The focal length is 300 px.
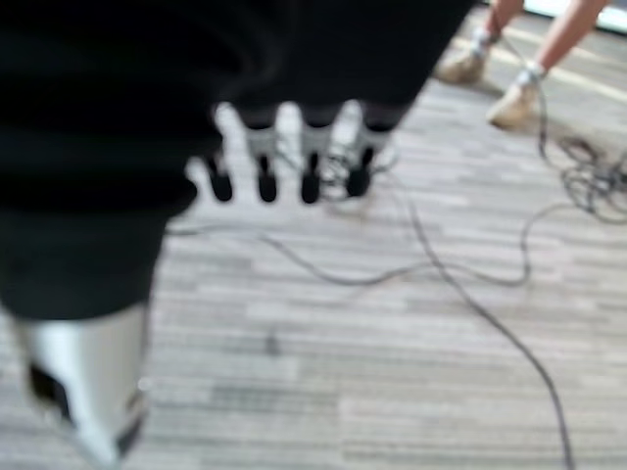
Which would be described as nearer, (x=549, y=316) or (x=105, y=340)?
(x=105, y=340)

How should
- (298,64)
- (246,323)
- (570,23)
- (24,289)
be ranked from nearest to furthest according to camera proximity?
1. (24,289)
2. (298,64)
3. (246,323)
4. (570,23)

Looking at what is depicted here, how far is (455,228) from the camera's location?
58.9cm

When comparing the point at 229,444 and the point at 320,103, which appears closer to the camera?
the point at 320,103

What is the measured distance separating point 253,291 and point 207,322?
3.07 inches

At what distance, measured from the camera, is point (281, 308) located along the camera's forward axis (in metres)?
0.443

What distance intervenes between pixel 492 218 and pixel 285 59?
0.649 meters

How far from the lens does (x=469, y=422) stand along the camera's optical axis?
375 millimetres

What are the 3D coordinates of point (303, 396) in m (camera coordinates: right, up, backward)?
(-0.009, -0.195, -0.374)

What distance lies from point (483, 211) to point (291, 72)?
0.643 meters

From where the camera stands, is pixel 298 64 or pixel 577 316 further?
pixel 577 316

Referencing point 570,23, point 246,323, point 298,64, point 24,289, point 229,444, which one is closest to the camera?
point 24,289

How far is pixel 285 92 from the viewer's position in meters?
0.111

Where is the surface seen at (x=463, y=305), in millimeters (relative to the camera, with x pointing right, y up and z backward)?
(247, -106, -480)

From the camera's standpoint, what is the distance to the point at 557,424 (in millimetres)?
383

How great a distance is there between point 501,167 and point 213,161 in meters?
0.784

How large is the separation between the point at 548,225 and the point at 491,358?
36.1 centimetres

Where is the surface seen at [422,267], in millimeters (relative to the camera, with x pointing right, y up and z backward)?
(196, -48, -519)

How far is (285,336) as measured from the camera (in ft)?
1.371

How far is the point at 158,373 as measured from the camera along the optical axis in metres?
0.371

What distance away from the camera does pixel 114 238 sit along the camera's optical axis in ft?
0.241

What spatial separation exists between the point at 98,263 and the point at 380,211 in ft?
1.836

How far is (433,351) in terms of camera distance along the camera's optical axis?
428 millimetres
